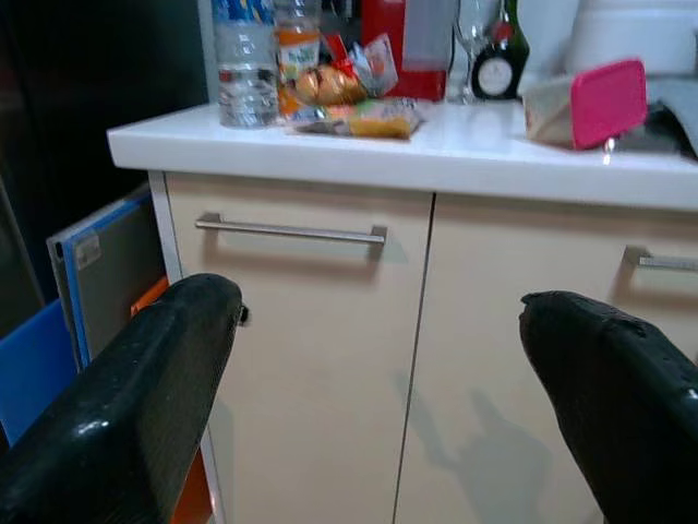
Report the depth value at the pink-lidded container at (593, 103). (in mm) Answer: 397 mm
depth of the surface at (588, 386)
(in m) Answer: 0.078 m
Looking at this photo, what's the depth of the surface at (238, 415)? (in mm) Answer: 607 mm
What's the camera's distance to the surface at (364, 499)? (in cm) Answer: 64.5 cm
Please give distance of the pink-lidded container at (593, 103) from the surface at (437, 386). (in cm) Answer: 34.1 cm
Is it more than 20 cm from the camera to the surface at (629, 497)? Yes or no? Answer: No
